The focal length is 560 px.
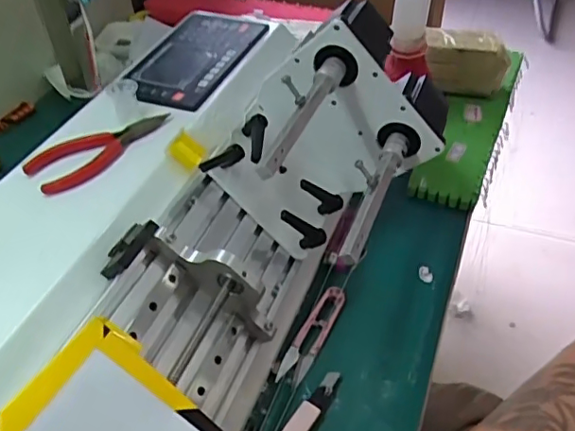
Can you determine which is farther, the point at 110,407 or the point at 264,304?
the point at 264,304

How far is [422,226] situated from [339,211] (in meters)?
0.110

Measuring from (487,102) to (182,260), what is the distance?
49.8 centimetres

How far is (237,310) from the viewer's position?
0.408 meters

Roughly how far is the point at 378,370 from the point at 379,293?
80 mm

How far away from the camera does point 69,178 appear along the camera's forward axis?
1.417 ft

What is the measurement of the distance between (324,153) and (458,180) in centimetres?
18.1

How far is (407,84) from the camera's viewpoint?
1.663ft

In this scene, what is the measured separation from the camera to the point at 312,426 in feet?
1.373

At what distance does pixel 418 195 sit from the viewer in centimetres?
59.7

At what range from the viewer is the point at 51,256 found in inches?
15.24

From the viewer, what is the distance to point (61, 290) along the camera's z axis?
0.369 metres

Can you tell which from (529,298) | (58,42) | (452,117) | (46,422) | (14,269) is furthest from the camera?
(529,298)

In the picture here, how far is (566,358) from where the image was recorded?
36.5cm

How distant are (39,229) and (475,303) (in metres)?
1.238

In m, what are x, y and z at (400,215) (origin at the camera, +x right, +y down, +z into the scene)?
(0.117, 0.000, 0.579)

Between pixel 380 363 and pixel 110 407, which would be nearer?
pixel 110 407

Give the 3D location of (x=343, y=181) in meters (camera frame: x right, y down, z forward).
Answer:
(0.053, -0.032, 0.523)

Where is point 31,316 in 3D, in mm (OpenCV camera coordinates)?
(-161, 63, 350)

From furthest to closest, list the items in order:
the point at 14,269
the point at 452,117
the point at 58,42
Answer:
the point at 452,117
the point at 58,42
the point at 14,269

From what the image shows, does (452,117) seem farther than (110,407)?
Yes

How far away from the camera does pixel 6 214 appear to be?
41.0 cm

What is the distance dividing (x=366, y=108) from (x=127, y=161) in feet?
0.663
